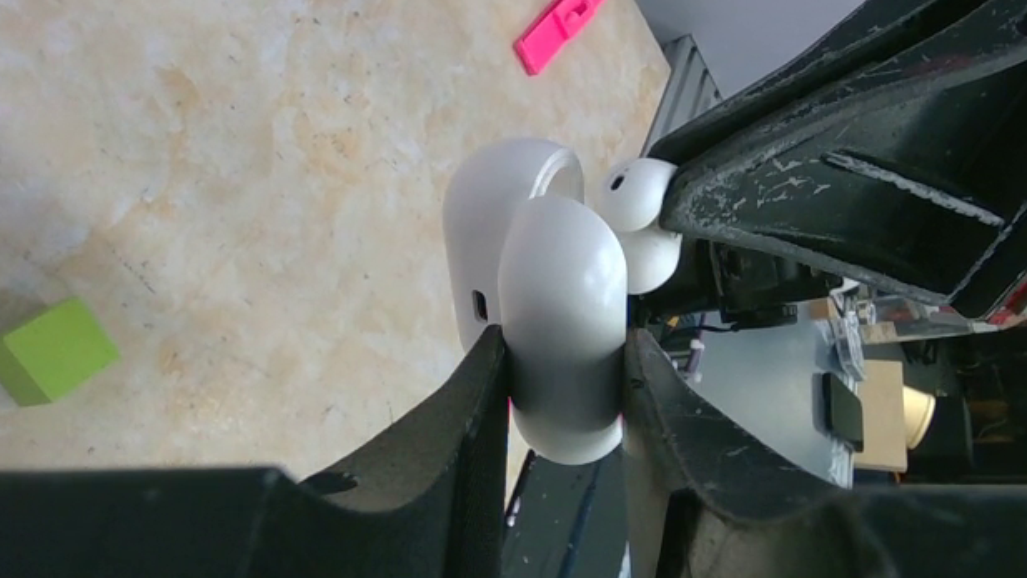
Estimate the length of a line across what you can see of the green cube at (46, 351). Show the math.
Actual size ≈ 2.6 cm
Opposite edges: (31, 320), (67, 393)
Size in the image = √((67 − 31)² + (393 − 320)²) = 81 px
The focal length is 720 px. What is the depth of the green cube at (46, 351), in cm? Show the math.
Distance from the camera = focal length × actual size / size in the image = 720 × 2.6 / 81 = 23.1 cm
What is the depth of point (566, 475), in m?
0.465
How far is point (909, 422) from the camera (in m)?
2.852
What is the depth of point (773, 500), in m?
0.070
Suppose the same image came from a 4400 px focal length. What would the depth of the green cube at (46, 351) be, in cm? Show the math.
Distance from the camera = focal length × actual size / size in the image = 4400 × 2.6 / 81 = 141.2 cm
